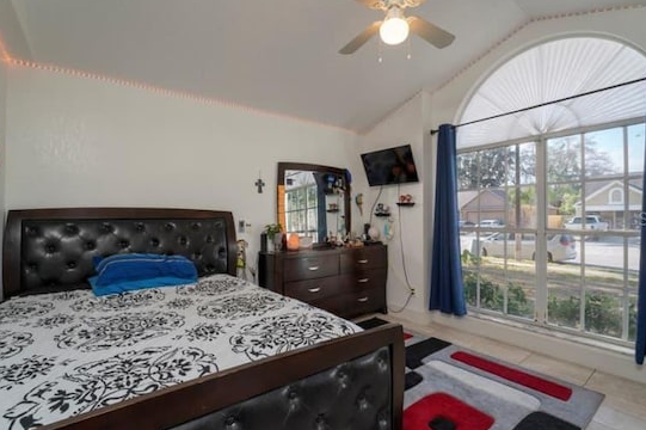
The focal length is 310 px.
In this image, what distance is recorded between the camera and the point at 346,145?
435 centimetres

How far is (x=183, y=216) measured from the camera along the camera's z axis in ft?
9.99

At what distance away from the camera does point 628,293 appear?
250 centimetres

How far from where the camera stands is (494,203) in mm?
3340

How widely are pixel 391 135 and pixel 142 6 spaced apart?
9.37 ft

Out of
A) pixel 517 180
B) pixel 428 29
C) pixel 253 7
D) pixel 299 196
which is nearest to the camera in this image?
pixel 428 29

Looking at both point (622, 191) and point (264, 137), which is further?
point (264, 137)

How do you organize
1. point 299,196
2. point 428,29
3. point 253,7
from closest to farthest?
point 428,29 < point 253,7 < point 299,196

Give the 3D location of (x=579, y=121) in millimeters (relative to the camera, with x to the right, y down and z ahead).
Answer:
(2326, -848, 2698)

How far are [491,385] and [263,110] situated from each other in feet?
11.2

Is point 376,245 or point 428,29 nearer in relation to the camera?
point 428,29

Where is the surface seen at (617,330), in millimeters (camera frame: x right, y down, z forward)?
(2578, 1003, 2569)

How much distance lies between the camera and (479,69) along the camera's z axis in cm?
335

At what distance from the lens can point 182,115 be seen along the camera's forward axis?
313 centimetres

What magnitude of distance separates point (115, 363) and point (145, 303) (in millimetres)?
886

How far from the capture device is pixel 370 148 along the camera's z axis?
433cm

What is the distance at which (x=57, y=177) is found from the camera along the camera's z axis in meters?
2.63

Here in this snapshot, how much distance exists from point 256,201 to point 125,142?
1.33 m

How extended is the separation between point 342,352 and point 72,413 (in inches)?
33.0

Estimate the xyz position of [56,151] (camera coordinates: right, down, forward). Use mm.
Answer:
(-2147, -518, 2624)

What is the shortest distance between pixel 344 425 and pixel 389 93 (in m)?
3.39

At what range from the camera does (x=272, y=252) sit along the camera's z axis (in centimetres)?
335
